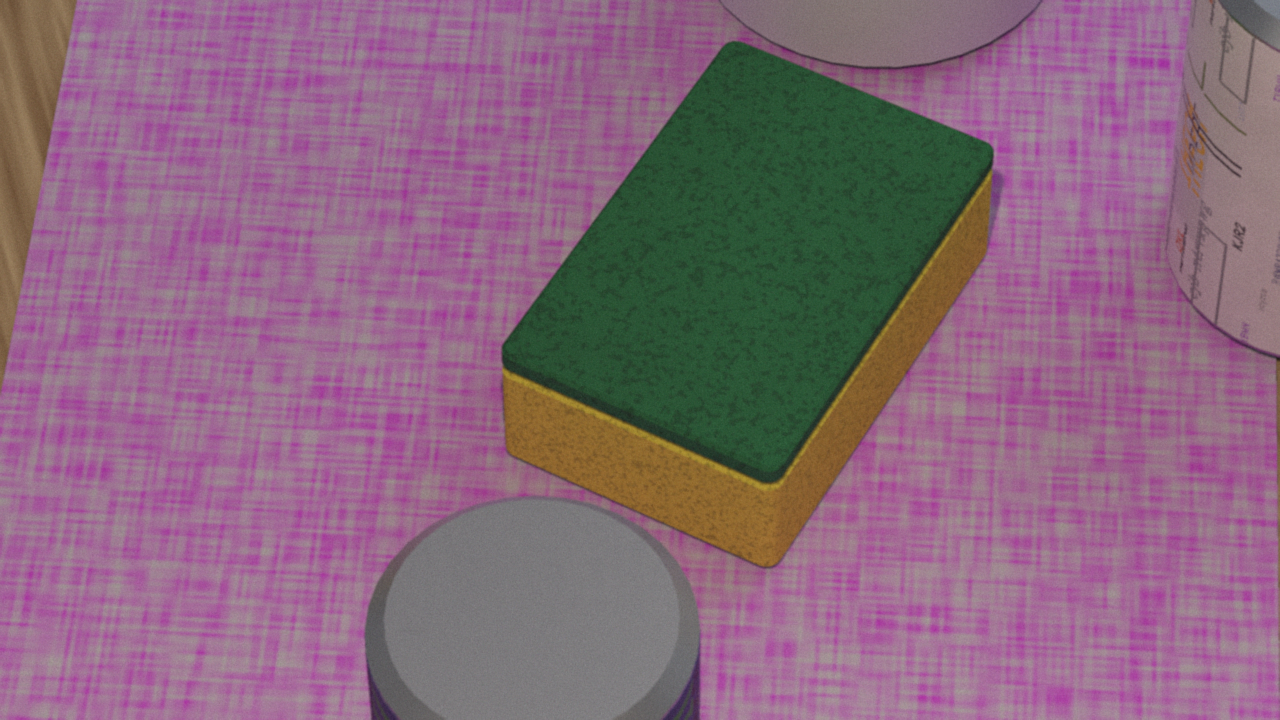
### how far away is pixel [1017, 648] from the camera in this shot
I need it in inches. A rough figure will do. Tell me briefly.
Maybe 44 in.

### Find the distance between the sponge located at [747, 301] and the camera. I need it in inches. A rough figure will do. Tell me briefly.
The camera is 44 in from the sponge located at [747, 301].

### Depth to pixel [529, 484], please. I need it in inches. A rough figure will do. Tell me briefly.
Looks like 45 in.

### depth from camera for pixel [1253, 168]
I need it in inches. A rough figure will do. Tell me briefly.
Depth: 44 in.

